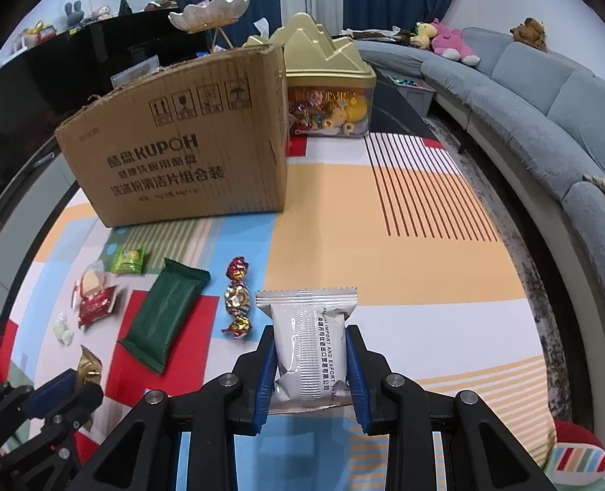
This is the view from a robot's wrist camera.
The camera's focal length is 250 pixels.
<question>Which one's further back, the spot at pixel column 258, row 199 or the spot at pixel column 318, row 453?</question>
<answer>the spot at pixel column 258, row 199</answer>
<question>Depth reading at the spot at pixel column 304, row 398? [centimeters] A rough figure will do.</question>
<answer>8 cm</answer>
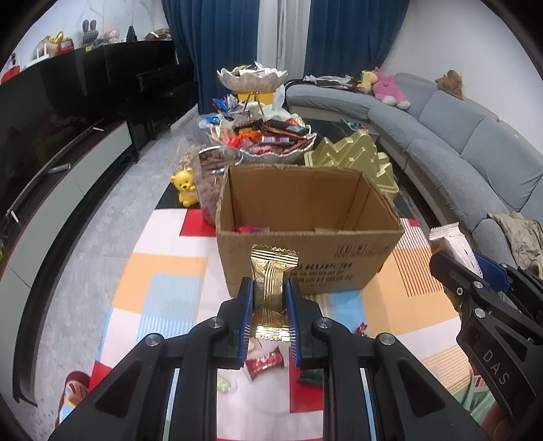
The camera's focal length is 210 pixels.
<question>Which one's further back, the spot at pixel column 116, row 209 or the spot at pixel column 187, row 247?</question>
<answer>the spot at pixel column 116, row 209</answer>
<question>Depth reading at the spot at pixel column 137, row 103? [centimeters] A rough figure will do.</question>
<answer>123 cm</answer>
